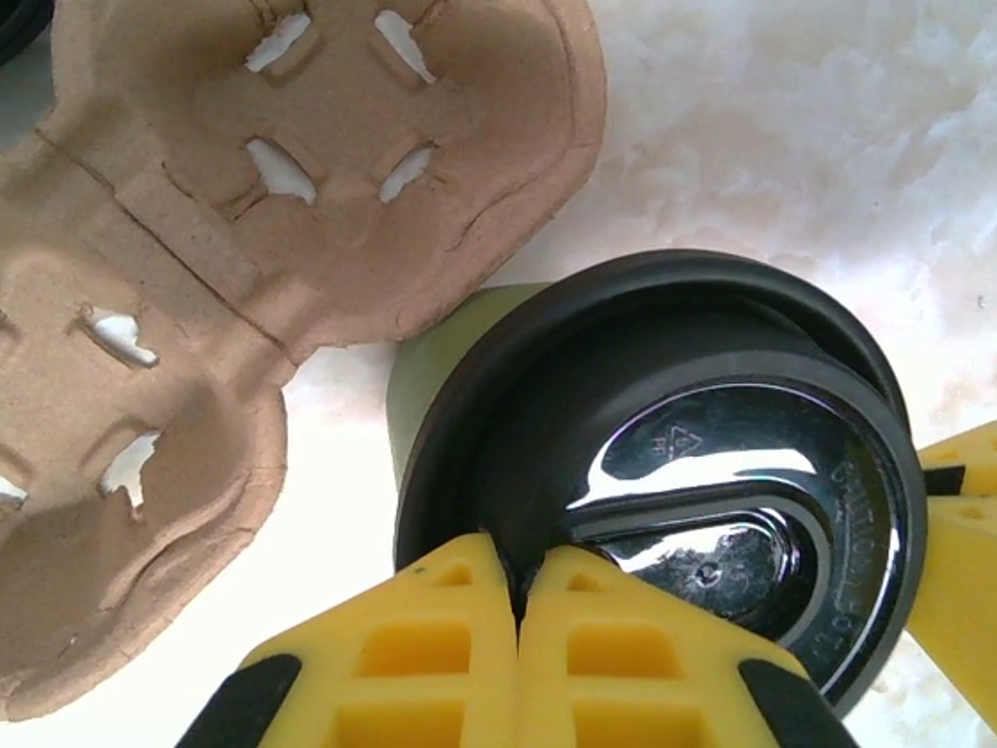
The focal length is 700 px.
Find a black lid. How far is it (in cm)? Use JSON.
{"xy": [681, 414], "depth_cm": 9.3}
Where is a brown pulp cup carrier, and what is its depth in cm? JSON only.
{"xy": [144, 294], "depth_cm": 14.5}
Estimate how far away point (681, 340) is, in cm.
9.3
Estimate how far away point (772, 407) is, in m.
0.096
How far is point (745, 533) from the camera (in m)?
0.100
